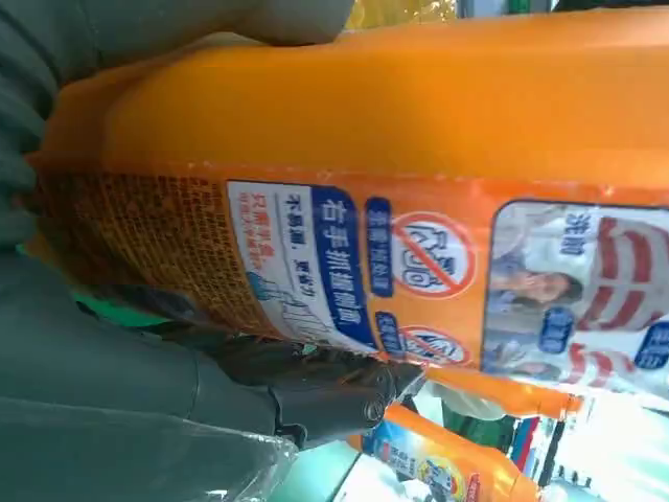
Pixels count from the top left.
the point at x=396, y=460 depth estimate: 64 centimeters
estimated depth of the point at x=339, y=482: 75 centimeters
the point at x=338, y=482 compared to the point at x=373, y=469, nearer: the point at x=338, y=482
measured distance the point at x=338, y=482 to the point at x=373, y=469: 17 centimeters
